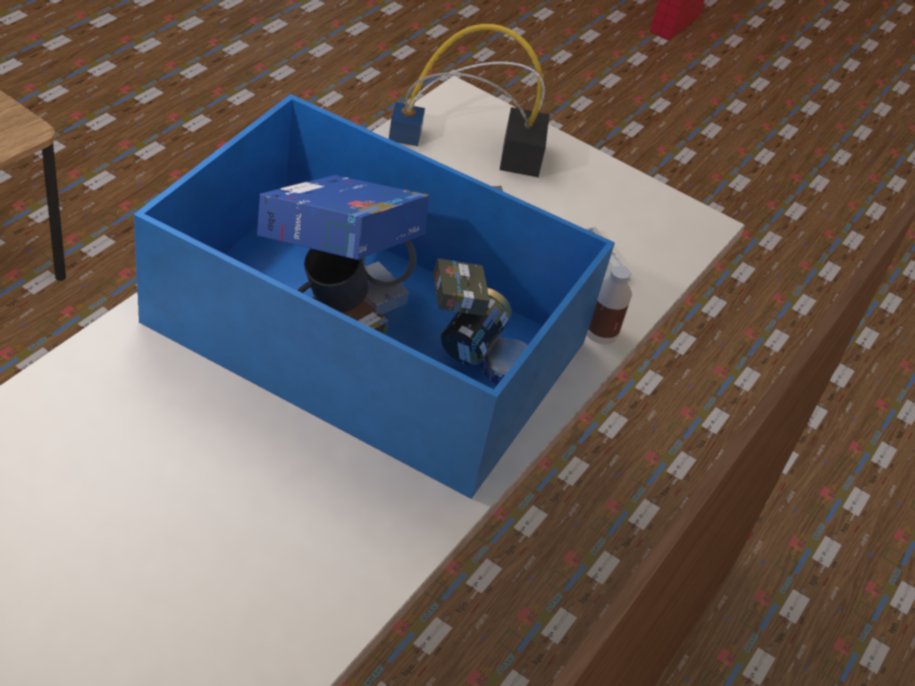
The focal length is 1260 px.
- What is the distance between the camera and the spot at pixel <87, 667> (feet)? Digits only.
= 5.1
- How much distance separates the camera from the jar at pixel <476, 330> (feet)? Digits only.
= 6.3
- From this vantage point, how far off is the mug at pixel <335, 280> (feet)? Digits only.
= 6.4
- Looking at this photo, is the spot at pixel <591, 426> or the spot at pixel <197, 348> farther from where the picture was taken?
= spot at pixel <591, 426>
